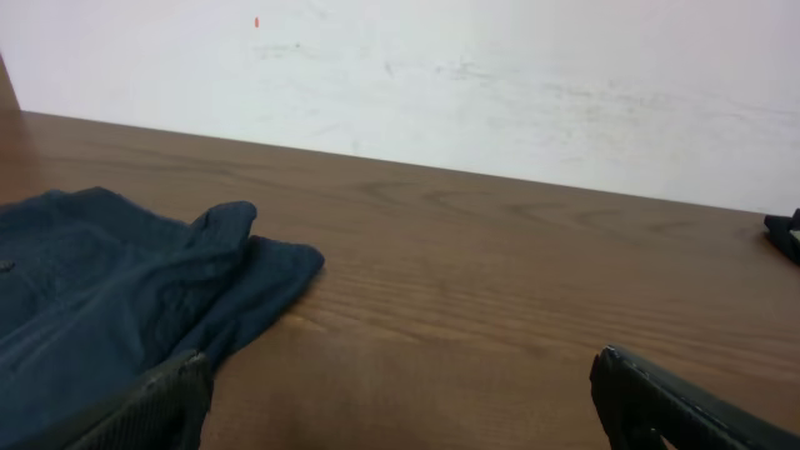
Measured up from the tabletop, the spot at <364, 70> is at 12.4 centimetres.
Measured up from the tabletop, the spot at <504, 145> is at 5.0 centimetres.
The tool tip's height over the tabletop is 16.5 centimetres.
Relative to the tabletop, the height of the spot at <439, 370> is 0.0 centimetres.
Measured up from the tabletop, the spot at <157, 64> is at 9.4 centimetres.
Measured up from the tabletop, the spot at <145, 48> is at 11.2 centimetres.
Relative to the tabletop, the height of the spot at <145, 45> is 11.6 centimetres.
